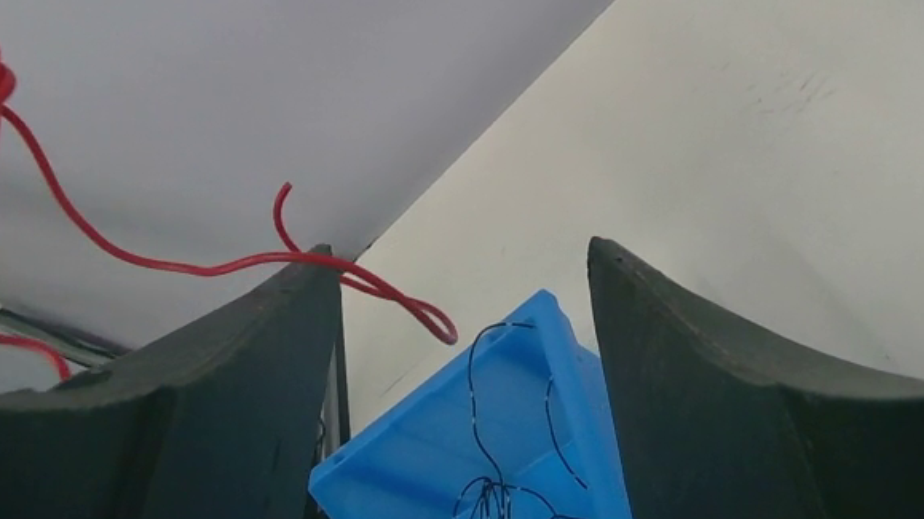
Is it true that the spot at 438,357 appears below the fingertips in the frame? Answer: yes
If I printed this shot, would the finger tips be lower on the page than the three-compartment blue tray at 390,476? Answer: no
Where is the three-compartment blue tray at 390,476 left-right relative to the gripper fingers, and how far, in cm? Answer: 4.8 cm to the left
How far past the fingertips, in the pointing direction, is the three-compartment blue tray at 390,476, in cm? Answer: about 2.2 cm
